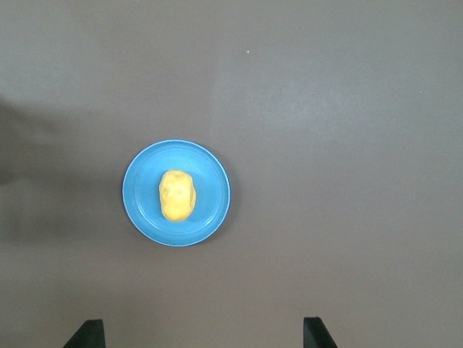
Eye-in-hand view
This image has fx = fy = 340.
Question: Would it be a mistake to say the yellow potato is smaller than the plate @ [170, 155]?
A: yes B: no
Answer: B

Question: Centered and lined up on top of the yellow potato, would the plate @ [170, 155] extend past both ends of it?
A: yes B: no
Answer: A

